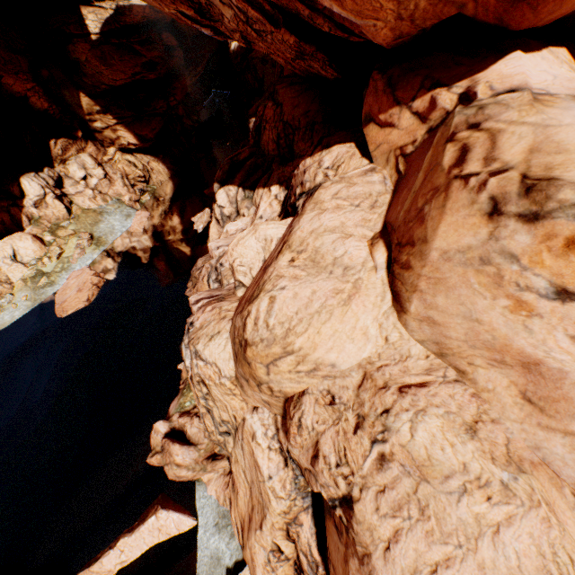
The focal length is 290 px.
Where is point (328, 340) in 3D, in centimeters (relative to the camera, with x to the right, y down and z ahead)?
(93, 121, 653)

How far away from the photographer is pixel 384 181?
8.45 m

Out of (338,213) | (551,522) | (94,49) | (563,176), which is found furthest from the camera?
(94,49)

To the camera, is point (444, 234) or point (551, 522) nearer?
point (551, 522)

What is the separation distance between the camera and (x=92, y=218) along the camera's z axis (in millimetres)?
29031

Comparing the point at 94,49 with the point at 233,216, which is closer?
the point at 233,216

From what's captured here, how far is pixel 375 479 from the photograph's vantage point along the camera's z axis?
4.81 meters

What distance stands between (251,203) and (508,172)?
14612 millimetres

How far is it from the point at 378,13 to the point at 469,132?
355 centimetres

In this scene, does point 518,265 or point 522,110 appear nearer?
point 518,265

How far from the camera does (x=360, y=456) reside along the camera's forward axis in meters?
5.13

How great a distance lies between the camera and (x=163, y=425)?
13.7m

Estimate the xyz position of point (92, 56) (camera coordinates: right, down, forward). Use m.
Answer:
(-17.56, -20.88, 25.95)

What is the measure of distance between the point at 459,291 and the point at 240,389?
631cm

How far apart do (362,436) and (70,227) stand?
33.1m

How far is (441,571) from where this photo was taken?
395 centimetres

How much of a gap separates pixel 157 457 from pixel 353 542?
11.6 meters

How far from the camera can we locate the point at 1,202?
83.2 ft

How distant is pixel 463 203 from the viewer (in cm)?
513

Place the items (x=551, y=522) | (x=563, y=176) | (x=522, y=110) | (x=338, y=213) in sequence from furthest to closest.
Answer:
(x=338, y=213) > (x=522, y=110) > (x=563, y=176) > (x=551, y=522)

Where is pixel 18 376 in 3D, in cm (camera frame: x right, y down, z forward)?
(-1781, 592, 1903)

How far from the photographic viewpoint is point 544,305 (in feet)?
14.8

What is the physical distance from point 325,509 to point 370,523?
237 centimetres
